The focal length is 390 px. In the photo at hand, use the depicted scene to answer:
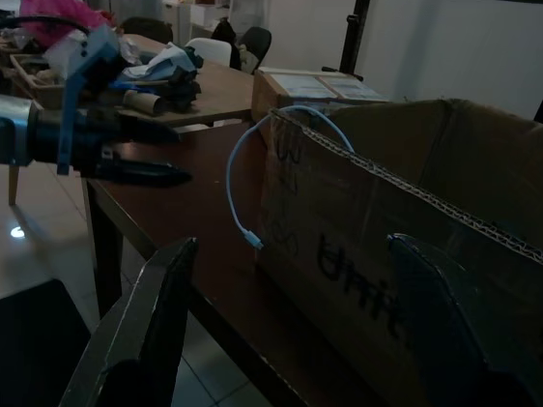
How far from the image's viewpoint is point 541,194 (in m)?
0.461

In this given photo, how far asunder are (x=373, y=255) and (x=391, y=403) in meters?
0.120

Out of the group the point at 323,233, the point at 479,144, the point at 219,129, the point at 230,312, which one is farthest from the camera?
the point at 219,129

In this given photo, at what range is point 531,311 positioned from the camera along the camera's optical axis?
0.645ft

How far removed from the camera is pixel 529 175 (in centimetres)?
46.8

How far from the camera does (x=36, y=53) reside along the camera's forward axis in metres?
1.016

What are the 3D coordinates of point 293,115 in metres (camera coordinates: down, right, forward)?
(-0.083, 0.020, 0.369)

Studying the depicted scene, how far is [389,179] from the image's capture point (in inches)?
10.01

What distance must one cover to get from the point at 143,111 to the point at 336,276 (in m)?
0.657

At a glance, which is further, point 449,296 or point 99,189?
point 99,189

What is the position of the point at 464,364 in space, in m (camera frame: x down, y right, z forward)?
(0.029, 0.035, 0.072)

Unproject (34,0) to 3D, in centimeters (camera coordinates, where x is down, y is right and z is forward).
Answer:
(-51.1, -59.8, 95.1)

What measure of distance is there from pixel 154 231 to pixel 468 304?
454 mm

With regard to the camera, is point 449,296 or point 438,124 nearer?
point 449,296

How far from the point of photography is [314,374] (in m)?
0.337

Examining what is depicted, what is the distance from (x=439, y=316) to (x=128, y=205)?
51.4 cm

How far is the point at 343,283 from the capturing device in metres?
0.319

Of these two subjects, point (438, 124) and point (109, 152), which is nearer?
point (109, 152)

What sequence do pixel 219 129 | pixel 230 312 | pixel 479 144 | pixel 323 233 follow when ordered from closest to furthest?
pixel 323 233 < pixel 230 312 < pixel 479 144 < pixel 219 129

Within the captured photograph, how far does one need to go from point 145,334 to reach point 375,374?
286 mm

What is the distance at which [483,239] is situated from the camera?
8.21 inches

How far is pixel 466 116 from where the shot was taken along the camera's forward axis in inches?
20.18

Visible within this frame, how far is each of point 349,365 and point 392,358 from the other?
6.4 cm
